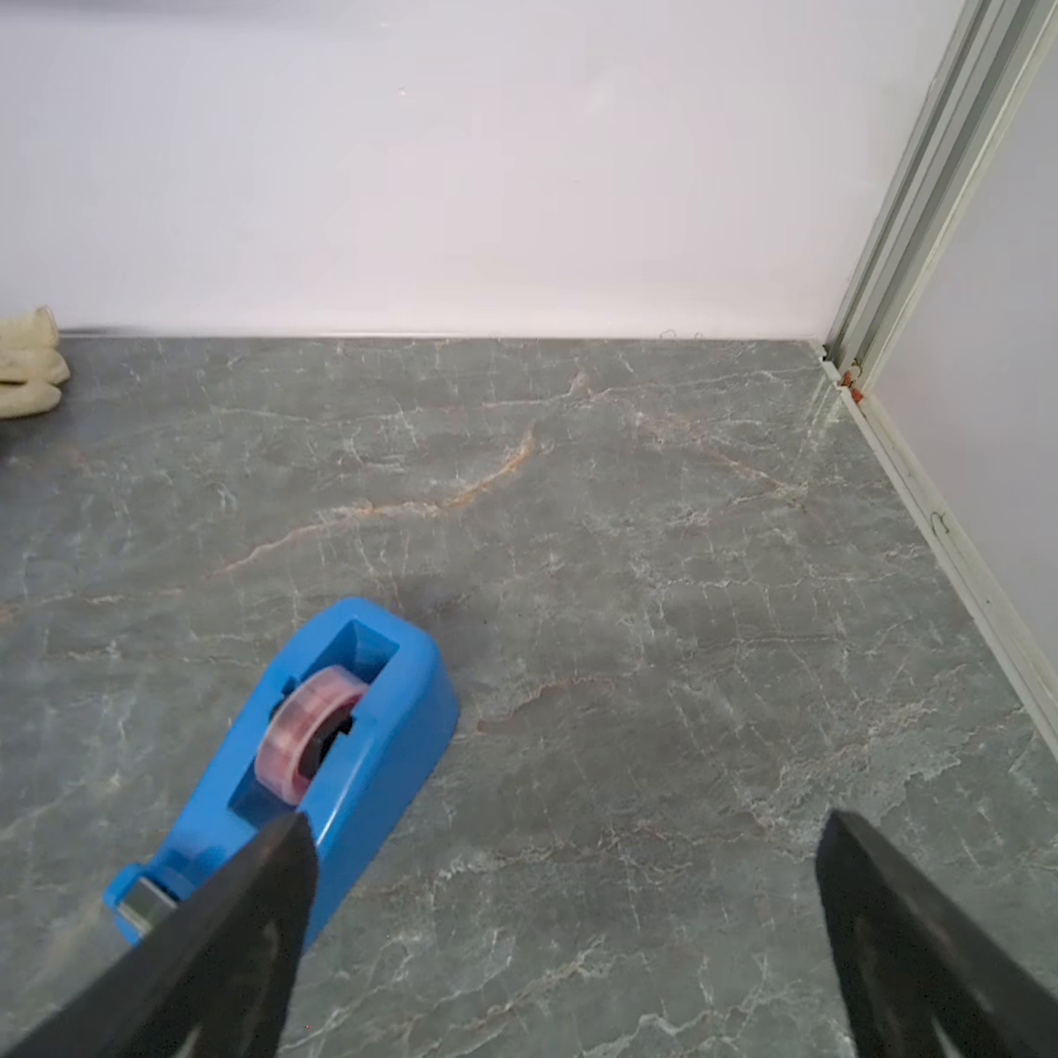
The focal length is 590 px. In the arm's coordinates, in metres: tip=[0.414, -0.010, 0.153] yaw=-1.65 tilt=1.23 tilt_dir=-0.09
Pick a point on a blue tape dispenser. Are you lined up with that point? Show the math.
Blue tape dispenser: at (333, 733)
Spot straight below the gripper: (548, 993)
Offset right in the picture ≈ -0.074 m
Offset up in the picture ≈ 0.057 m
Picture right, in the arm's axes = (cos(yaw), sin(yaw)) = (cos(-1.65), sin(-1.65)) = (-0.079, -0.997)
Picture up, in the arm's axes = (-sin(yaw), cos(yaw)) = (0.997, -0.079)
Move = offset right × picture right + offset up × picture up = -0.074 × (-0.079, -0.997) + 0.057 × (0.997, -0.079) = (0.063, 0.069) m
Goal = tip + move = (0.414, -0.010) + (0.063, 0.069) = (0.477, 0.059) m
Distance to move = √(0.063² + 0.069²) = 0.093 m
Lined up (within 0.02 m)? 0.093 ≥ 0.02, so no
